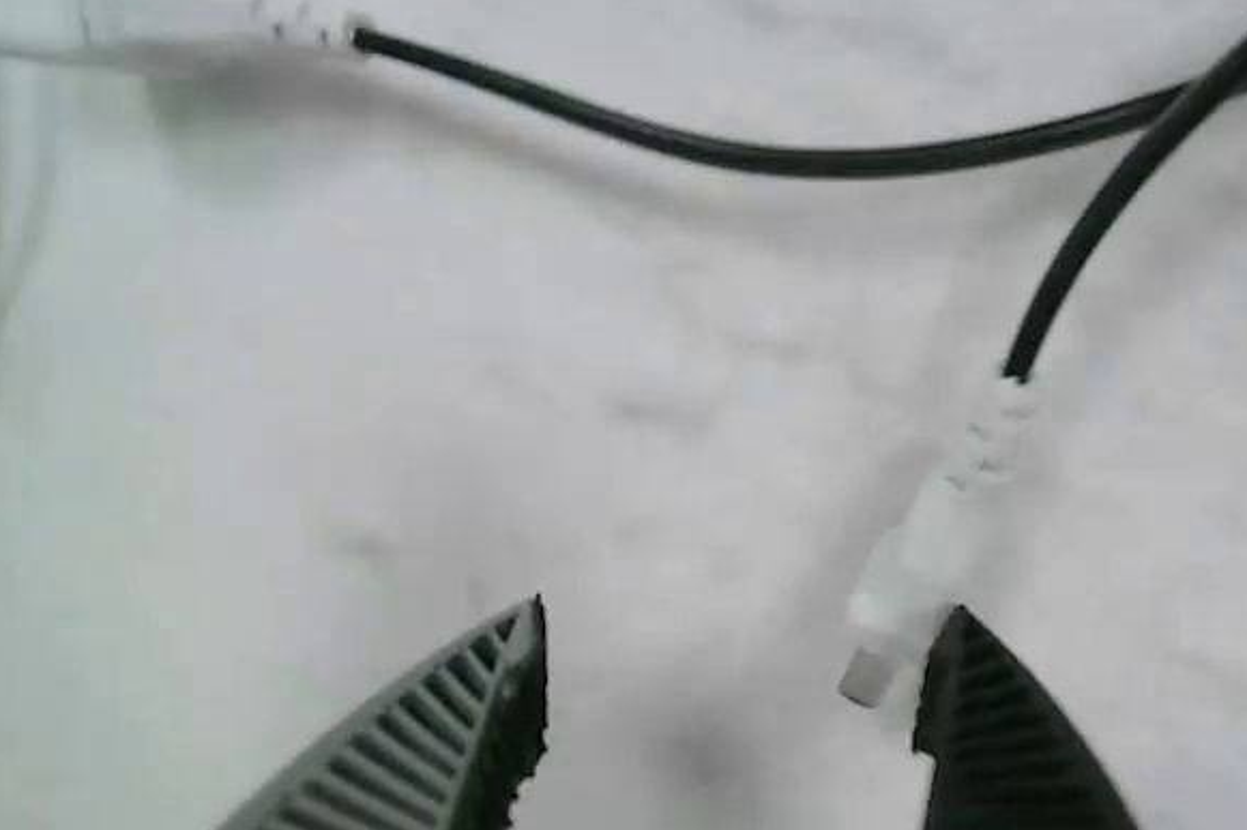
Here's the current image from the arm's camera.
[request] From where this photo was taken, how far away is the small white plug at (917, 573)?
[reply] 14.3 cm
